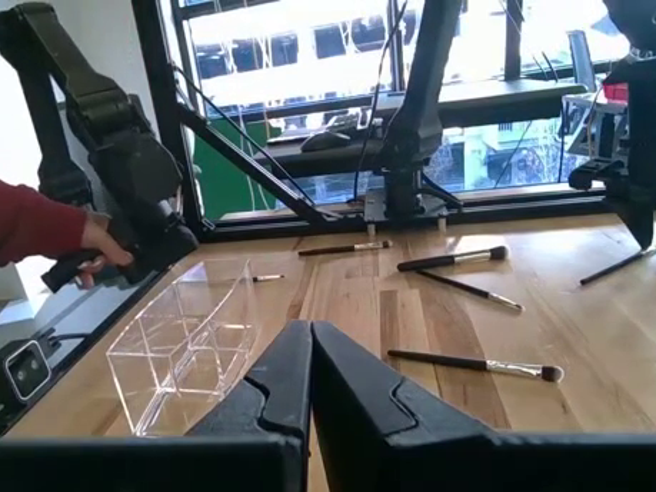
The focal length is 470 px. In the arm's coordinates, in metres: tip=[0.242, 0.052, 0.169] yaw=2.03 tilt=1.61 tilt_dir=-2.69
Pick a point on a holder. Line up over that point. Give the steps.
Holder: pixel (186, 343)
Where the gripper would land: below the picture
Gap right in the picture ≈ -0.126 m
Gap up in the picture ≈ 0.336 m
Picture right, in the arm's axes = (cos(yaw), sin(yaw)) = (cos(2.03), sin(2.03)) = (-0.443, 0.896)
Picture up, in the arm's axes = (-sin(yaw), cos(yaw)) = (-0.896, -0.443)
Move = gap right · picture right + gap up · picture up = -0.126 · (-0.443, 0.896) + 0.336 · (-0.896, -0.443) = (-0.245, -0.262) m
Goal = tip + move = (0.242, 0.052) + (-0.245, -0.262) = (-0.003, -0.210) m
Length of the move = √((-0.245)² + (-0.262)²) = 0.359 m
Lined up already (within 0.02 m)? 0.359 ≥ 0.02, so no
